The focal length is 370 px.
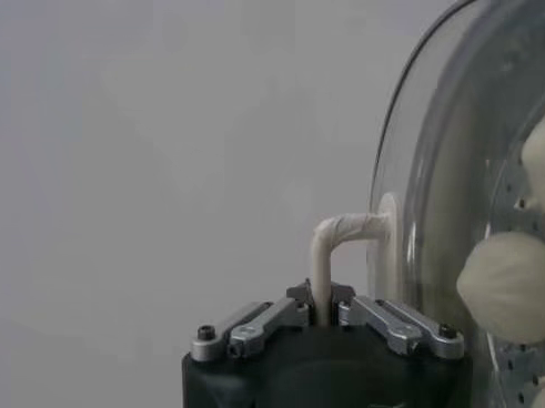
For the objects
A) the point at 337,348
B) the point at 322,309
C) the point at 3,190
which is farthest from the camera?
the point at 3,190

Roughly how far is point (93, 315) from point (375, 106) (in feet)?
1.646

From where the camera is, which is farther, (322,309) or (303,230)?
(303,230)

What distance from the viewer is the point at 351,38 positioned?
1.776 ft

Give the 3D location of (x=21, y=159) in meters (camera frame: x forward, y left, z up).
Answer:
(0.521, 0.343, 0.062)

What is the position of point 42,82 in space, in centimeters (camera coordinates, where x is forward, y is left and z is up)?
(52.9, 32.0, 16.9)

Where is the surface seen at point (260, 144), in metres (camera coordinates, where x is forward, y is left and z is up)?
(0.539, 0.017, 0.087)

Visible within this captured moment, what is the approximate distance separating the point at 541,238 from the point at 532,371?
0.088 metres

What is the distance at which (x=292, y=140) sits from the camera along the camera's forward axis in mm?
540

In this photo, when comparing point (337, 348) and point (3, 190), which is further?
point (3, 190)

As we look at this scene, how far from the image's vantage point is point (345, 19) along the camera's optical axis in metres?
0.541

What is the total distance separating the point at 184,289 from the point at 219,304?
0.170ft

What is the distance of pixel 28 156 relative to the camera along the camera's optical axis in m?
0.522

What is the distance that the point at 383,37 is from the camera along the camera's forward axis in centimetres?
54.1

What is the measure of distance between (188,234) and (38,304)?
0.716 ft

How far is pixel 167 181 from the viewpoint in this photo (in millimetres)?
531

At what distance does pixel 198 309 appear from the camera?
20.17 inches

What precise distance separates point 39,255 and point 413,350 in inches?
20.55

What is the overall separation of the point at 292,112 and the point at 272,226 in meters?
0.172

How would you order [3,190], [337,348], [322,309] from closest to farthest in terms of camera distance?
1. [337,348]
2. [322,309]
3. [3,190]

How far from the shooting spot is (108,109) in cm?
52.8

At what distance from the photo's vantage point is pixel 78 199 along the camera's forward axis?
52.0 centimetres
